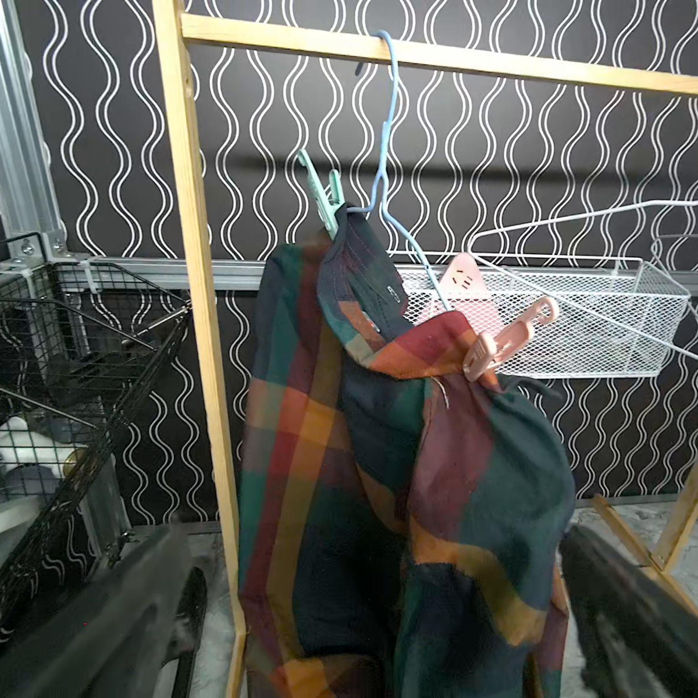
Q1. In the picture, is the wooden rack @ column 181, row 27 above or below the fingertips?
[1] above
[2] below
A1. 1

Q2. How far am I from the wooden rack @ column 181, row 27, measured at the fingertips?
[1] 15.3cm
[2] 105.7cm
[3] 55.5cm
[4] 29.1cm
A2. 4

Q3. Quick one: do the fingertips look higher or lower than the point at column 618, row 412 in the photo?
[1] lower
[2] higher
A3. 1

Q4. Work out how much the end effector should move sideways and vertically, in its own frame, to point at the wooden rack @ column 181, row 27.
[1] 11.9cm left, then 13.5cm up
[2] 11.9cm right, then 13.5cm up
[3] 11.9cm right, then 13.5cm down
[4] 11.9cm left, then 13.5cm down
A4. 1

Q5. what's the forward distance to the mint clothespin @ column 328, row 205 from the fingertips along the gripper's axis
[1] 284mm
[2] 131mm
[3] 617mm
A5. 1

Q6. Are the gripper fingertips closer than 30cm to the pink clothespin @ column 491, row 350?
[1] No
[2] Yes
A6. 2

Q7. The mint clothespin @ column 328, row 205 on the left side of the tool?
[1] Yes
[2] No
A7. 1

